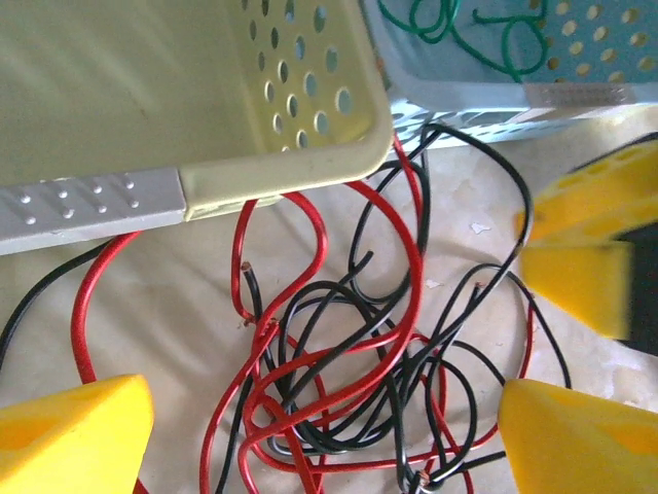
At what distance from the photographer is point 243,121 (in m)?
0.19

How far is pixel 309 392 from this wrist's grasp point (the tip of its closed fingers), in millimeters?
95

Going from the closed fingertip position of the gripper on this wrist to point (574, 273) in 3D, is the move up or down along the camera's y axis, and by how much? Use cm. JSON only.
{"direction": "up", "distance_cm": 2.7}

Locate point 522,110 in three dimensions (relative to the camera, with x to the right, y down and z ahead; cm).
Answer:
(7.6, -5.3, 15.2)

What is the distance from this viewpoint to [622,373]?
0.28 m

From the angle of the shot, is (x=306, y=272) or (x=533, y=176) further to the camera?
(x=533, y=176)

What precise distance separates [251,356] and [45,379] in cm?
7.3

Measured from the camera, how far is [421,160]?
23.1 centimetres

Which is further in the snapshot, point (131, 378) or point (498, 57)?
point (498, 57)

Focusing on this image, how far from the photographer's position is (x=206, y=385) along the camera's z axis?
0.17 m

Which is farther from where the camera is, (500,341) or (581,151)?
(581,151)

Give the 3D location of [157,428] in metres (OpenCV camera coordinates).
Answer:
(-0.063, 0.069, 0.155)

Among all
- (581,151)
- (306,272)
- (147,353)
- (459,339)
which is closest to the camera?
(147,353)

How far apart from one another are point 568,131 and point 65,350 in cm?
35.1

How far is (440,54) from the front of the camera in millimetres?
257

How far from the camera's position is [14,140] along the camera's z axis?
0.487ft

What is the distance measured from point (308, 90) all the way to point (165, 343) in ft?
0.37

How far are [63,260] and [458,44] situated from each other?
0.26 meters

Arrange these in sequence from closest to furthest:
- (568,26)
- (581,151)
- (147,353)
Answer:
(147,353)
(568,26)
(581,151)

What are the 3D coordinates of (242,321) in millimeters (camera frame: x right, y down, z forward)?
(-35, 31, 176)

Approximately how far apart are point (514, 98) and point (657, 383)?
0.28 m

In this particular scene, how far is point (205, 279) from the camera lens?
0.566ft

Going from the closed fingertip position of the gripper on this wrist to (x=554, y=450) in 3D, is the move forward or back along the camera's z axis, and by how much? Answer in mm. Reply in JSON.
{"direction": "back", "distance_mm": 21}

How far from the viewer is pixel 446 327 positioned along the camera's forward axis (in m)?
0.22

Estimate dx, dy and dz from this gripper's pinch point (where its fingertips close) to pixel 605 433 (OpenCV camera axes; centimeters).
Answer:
(4.6, -0.4, -2.8)

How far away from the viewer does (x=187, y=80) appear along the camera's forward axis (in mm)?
181
